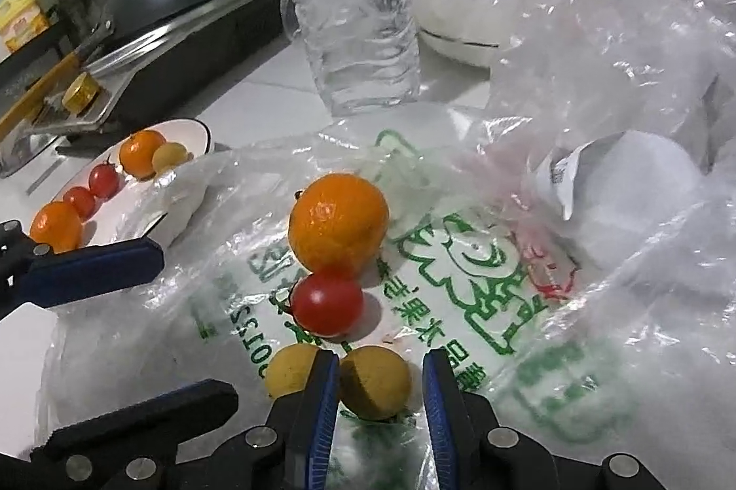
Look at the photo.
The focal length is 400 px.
Q: From this photo, how wide is the larger orange at (340, 218)? No need to be exact.
A: 4 centimetres
Q: In three-dimensional space, how far apart are the red round tomato at (325, 301) and the plate at (162, 227)? No need to be exact.
A: 9 centimetres
Q: How wide is the red round tomato at (325, 301), so I know how far to open the claw? No need to be exact.
A: 3 centimetres
